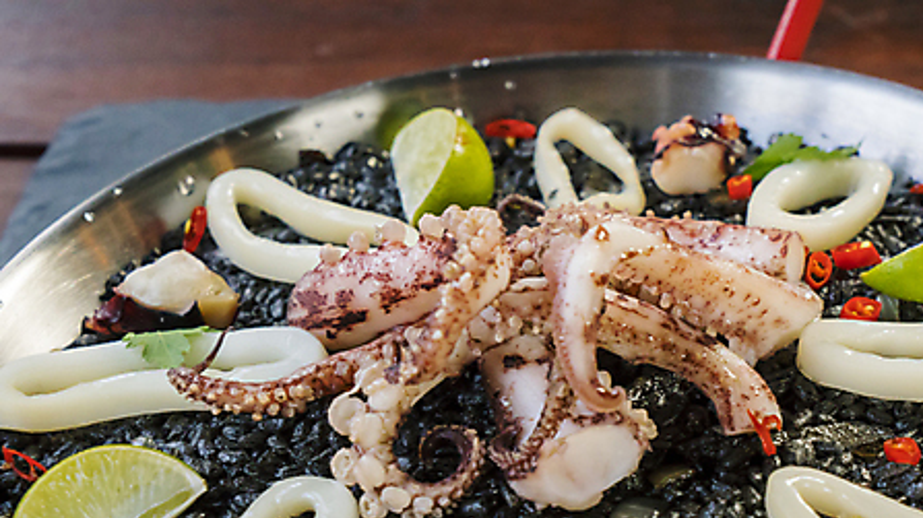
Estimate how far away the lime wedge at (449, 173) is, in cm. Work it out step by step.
Endpoints: (435, 108), (464, 208)
Physical span ≈ 3.2 cm
Apparent span = sqrt((464 - 435)^2 + (208 - 108)^2) = 104 px
Focal length ≈ 2410 px
Depth = focal length * physical span / apparent span = 2410 * 3.2 / 104 = 74.2 cm
